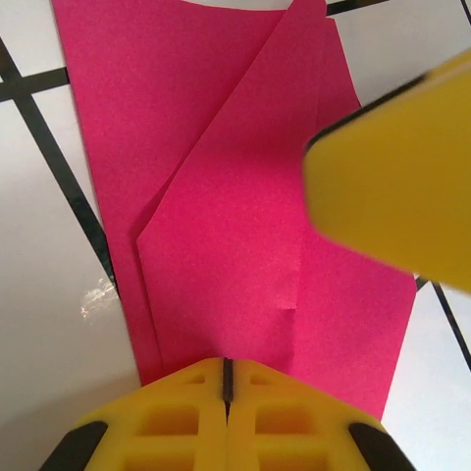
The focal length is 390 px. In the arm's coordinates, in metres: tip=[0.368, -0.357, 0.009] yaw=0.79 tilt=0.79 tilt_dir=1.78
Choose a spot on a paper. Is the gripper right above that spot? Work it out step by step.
Paper: at (224, 197)
Going straight down, the gripper lands at: (220, 376)
Error right in the image ≈ 0.001 m
Error up in the image ≈ 0.046 m
Image right, in the arm's axes = (cos(yaw), sin(yaw)) = (cos(0.79), sin(0.79)) = (0.704, 0.710)
Image up, in the arm's axes = (-sin(yaw), cos(yaw)) = (-0.710, 0.704)
Move = error right × image right + error up × image up = 0.001 × (0.704, 0.710) + 0.046 × (-0.710, 0.704) = (-0.032, 0.033) m
New position = tip + move = (0.368, -0.357) + (-0.032, 0.033) = (0.336, -0.324) m
Distance to move = √((-0.032)² + 0.033²) = 0.046 m
Lined up (within 0.02 m)? 0.046 ≥ 0.02, so no
